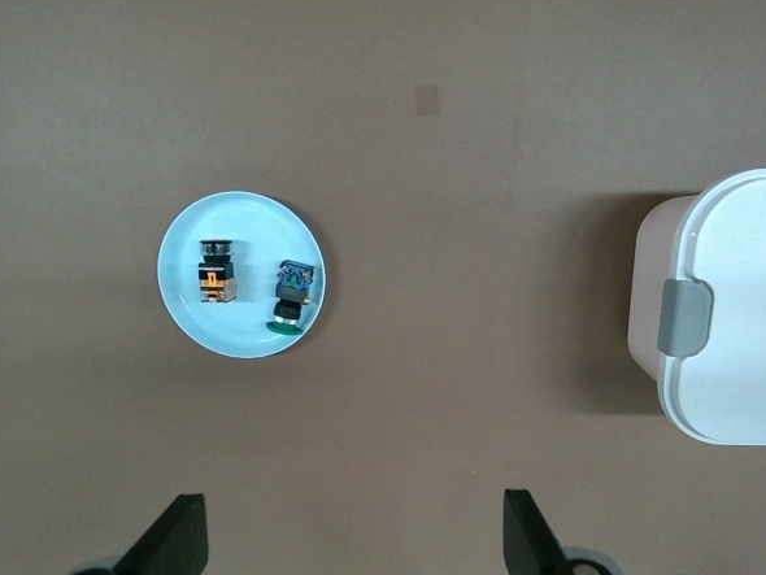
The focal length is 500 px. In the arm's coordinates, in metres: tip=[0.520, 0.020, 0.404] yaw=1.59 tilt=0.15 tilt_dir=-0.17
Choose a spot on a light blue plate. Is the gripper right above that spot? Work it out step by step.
Light blue plate: at (248, 230)
Where the gripper would land: (390, 279)
Offset right in the picture ≈ -0.155 m
Offset up in the picture ≈ 0.057 m
Picture right, in the arm's axes = (cos(yaw), sin(yaw)) = (cos(1.59), sin(1.59)) = (-0.019, 1.000)
Picture up, in the arm's axes = (-sin(yaw), cos(yaw)) = (-1.000, -0.019)
Move = offset right · picture right + offset up · picture up = -0.155 · (-0.019, 1.000) + 0.057 · (-1.000, -0.019) = (-0.054, -0.156) m
Target = tip + move = (0.520, 0.020) + (-0.054, -0.156) = (0.466, -0.136) m
Distance to move = √((-0.054)² + (-0.156)²) = 0.165 m
Lined up (within 0.02 m)? 0.165 ≥ 0.02, so no
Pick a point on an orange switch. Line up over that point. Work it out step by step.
Orange switch: at (217, 273)
Where the gripper would land: (390, 279)
Offset right in the picture ≈ -0.182 m
Offset up in the picture ≈ 0.016 m
Picture right, in the arm's axes = (cos(yaw), sin(yaw)) = (cos(1.59), sin(1.59)) = (-0.019, 1.000)
Picture up, in the arm's axes = (-sin(yaw), cos(yaw)) = (-1.000, -0.019)
Move = offset right · picture right + offset up · picture up = -0.182 · (-0.019, 1.000) + 0.016 · (-1.000, -0.019) = (-0.013, -0.182) m
Target = tip + move = (0.520, 0.020) + (-0.013, -0.182) = (0.507, -0.162) m
Distance to move = √((-0.013)² + (-0.182)²) = 0.182 m
Lined up already (within 0.02 m)? 0.182 ≥ 0.02, so no
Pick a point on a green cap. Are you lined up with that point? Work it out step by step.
Green cap: at (290, 296)
Where the gripper would land: (390, 279)
Offset right in the picture ≈ -0.107 m
Offset up in the picture ≈ -0.012 m
Picture right, in the arm's axes = (cos(yaw), sin(yaw)) = (cos(1.59), sin(1.59)) = (-0.019, 1.000)
Picture up, in the arm's axes = (-sin(yaw), cos(yaw)) = (-1.000, -0.019)
Move = offset right · picture right + offset up · picture up = -0.107 · (-0.019, 1.000) + (-0.012) · (-1.000, -0.019) = (0.014, -0.107) m
Target = tip + move = (0.520, 0.020) + (0.014, -0.107) = (0.534, -0.087) m
Distance to move = √(0.014² + (-0.107)²) = 0.108 m
Lined up (within 0.02 m)? 0.108 ≥ 0.02, so no
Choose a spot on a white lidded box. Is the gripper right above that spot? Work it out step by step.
White lidded box: at (736, 305)
Where the gripper would land: (390, 279)
Offset right in the picture ≈ 0.290 m
Offset up in the picture ≈ -0.002 m
Picture right, in the arm's axes = (cos(yaw), sin(yaw)) = (cos(1.59), sin(1.59)) = (-0.019, 1.000)
Picture up, in the arm's axes = (-sin(yaw), cos(yaw)) = (-1.000, -0.019)
Move = offset right · picture right + offset up · picture up = 0.290 · (-0.019, 1.000) + (-0.002) · (-1.000, -0.019) = (-0.004, 0.290) m
Target = tip + move = (0.520, 0.020) + (-0.004, 0.290) = (0.516, 0.310) m
Distance to move = √((-0.004)² + 0.290²) = 0.290 m
Lined up (within 0.02 m)? 0.290 ≥ 0.02, so no
